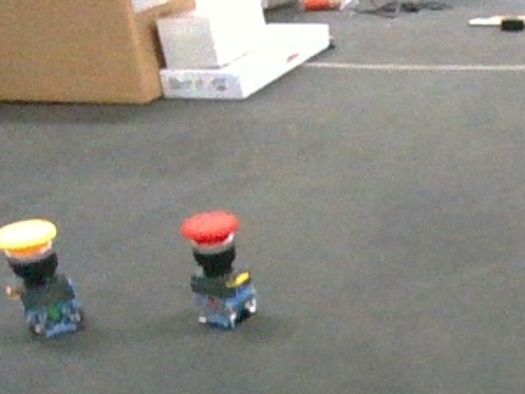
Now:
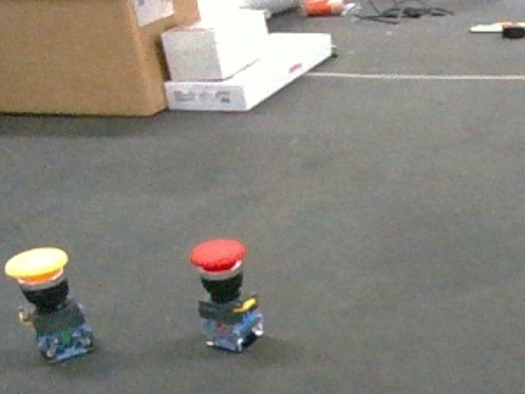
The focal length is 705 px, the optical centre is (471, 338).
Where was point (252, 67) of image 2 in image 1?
[249, 56]
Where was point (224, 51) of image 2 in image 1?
[220, 40]
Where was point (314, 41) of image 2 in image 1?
[311, 31]
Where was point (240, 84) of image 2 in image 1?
[236, 73]
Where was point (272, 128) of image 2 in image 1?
[268, 115]
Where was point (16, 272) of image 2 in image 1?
[3, 244]
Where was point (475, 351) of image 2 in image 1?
[473, 327]
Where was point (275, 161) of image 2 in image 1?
[271, 147]
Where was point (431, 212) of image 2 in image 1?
[428, 195]
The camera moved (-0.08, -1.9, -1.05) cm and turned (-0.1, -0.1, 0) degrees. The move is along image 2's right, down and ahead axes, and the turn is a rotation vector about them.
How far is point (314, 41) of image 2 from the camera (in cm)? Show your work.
In image 1: (311, 31)
Lens distortion: small
Corrected for the turn = (311, 31) rotated by (0.1, 0.1, 0) degrees = (312, 30)
Disparity in y = 30 - 41 = -11 px
Pixels from centre = 30 - 338 = -308 px
Depth = (focal length * move down - pixels from centre * move ahead) / disparity = (705 * (-1.9) - (-308) * (-1.05)) / (-11) = (-1339.5 - 323.4) / (-11) = -1662.9 / (-11) = 151.2 cm
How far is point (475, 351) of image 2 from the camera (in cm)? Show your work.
In image 1: (473, 327)
Lens distortion: small
Corrected for the turn = (473, 327) rotated by (0.1, 0.1, 0) degrees = (474, 326)
Disparity in y = 326 - 351 = -25 px
Pixels from centre = 326 - 338 = -12 px
Depth = (focal length * move down - pixels from centre * move ahead) / disparity = (705 * (-1.9) - (-12) * (-1.05)) / (-25) = (-1339.5 - 12.6) / (-25) = -1352.1 / (-25) = 54.1 cm
